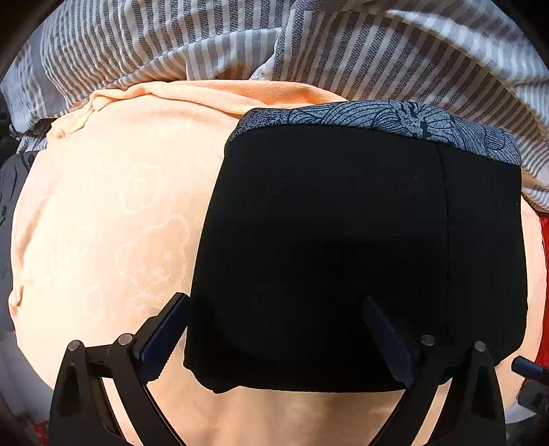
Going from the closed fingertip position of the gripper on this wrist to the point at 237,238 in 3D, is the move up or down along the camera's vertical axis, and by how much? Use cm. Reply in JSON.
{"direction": "up", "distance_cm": 3.2}

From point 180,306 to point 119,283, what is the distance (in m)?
0.09

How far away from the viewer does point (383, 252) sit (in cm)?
10.2

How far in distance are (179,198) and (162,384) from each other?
0.537 feet

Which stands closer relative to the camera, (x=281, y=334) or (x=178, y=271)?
(x=281, y=334)

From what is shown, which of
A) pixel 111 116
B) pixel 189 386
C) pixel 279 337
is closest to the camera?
pixel 279 337

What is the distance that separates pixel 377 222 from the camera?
0.344 ft

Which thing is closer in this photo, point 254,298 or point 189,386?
point 254,298

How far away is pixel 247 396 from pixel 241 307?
3.88 inches

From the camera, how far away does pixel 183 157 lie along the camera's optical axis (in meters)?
0.17

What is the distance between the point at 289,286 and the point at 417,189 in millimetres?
93

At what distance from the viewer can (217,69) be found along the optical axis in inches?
5.85

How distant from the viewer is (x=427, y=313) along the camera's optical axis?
9.2 centimetres

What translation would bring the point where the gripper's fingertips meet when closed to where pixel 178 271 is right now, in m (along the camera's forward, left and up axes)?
(0.021, 0.075, 0.005)

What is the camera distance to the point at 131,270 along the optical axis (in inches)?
5.69

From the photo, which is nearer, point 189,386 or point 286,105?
point 189,386

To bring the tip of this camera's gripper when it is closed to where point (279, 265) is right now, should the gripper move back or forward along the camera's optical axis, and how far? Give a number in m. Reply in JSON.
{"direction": "back", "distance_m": 0.021}

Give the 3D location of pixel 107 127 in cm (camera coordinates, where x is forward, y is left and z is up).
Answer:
(16.6, 19.7, 12.4)

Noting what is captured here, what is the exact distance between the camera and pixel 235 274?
0.369 ft

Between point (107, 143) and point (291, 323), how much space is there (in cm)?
25.1

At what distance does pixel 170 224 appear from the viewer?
0.16 meters

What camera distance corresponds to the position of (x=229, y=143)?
137 mm

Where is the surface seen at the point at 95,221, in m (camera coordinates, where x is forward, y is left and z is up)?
(0.148, 0.173, 0.011)

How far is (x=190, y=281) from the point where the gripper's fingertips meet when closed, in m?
0.07

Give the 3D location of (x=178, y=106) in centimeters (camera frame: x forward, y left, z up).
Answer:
(17.0, 9.8, 12.9)

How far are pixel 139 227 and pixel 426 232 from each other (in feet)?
0.68

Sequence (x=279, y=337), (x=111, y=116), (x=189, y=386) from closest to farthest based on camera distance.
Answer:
(x=279, y=337)
(x=189, y=386)
(x=111, y=116)
